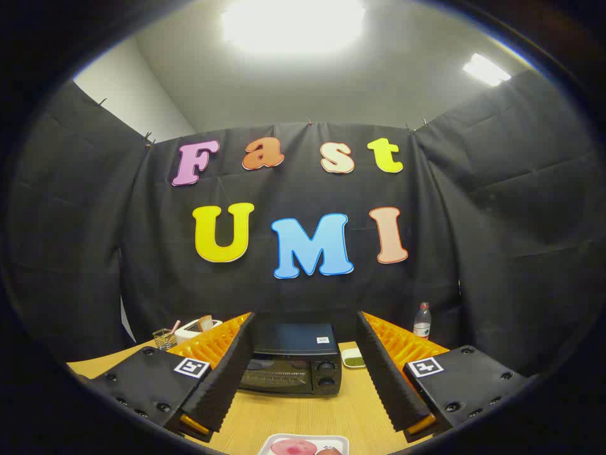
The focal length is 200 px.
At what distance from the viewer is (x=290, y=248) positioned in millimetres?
871

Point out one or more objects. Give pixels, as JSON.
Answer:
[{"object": "wooden table", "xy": [305, 417]}]

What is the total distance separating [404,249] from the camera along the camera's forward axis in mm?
870

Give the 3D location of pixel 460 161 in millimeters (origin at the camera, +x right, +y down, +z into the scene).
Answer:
(762, -377, 713)

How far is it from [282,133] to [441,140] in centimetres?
92.3

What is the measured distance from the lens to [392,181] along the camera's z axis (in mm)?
978

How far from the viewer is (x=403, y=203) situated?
937 millimetres

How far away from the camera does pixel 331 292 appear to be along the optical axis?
2.687ft

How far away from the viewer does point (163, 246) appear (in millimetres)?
853

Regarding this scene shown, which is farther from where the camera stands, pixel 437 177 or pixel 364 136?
pixel 364 136

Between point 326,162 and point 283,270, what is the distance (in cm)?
66.0

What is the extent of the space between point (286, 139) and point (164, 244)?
93.0cm

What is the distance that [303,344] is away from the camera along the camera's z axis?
422 millimetres

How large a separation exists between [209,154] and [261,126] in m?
0.378

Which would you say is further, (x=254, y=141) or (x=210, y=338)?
(x=254, y=141)

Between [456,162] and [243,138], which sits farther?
[243,138]

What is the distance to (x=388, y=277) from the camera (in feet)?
2.744

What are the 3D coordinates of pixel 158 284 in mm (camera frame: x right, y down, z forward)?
(-734, 320, 794)
